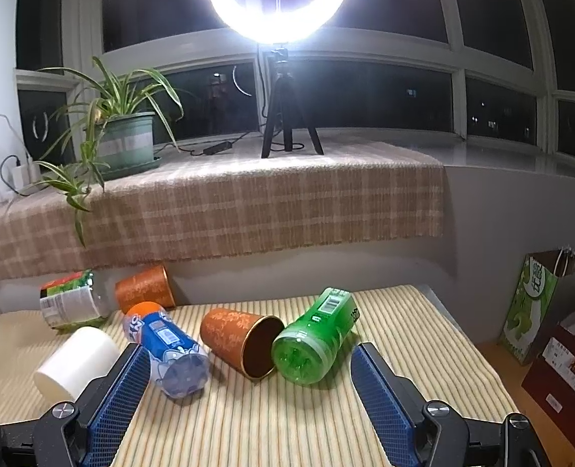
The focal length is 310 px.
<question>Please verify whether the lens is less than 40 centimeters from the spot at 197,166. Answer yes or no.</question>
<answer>No.</answer>
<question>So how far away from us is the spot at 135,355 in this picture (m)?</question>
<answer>0.090 meters.</answer>
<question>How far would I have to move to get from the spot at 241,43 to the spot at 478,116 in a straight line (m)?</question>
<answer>1.093 meters.</answer>
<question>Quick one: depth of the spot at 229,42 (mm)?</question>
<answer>966 millimeters.</answer>
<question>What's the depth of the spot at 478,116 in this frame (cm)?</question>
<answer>119.2 centimeters.</answer>
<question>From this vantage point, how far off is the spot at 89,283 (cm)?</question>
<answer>37.4 centimeters.</answer>
